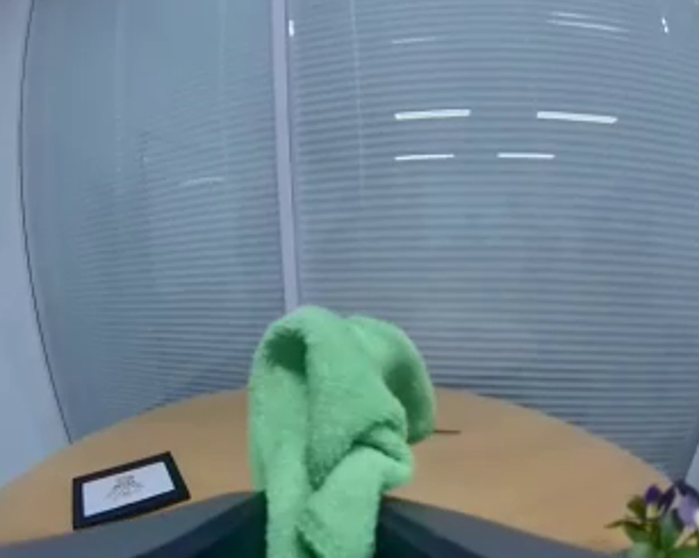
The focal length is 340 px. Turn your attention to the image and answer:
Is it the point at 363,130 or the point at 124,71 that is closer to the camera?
the point at 363,130

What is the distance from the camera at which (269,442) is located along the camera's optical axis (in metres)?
0.094

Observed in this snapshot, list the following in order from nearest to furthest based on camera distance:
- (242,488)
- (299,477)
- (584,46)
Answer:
(299,477) → (242,488) → (584,46)

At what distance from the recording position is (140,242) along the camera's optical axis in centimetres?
88.1

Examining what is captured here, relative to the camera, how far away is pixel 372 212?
75.6 centimetres

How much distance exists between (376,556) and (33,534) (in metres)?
0.481

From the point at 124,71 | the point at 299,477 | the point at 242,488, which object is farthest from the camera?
the point at 124,71

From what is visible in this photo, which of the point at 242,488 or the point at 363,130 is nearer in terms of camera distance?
the point at 242,488

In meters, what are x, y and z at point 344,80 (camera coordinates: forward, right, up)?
(0.735, -0.005, 0.447)

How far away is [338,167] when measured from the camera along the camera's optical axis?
0.760 metres

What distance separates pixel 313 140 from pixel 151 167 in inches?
18.37

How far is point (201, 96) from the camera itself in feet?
2.638

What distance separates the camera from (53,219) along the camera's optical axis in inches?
37.63

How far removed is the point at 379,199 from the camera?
75.0 centimetres

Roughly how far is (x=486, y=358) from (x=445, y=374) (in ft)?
0.326

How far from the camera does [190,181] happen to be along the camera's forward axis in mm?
833

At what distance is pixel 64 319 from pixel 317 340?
1342mm

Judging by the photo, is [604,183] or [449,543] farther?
[604,183]

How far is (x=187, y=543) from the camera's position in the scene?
0.058 m

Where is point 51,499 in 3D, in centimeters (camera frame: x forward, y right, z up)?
(31.1, -40.7, -29.2)

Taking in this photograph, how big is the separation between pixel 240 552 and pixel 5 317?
1588 millimetres

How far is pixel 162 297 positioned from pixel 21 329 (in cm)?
78.6

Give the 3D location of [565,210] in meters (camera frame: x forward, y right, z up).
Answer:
(0.676, 0.458, 0.153)
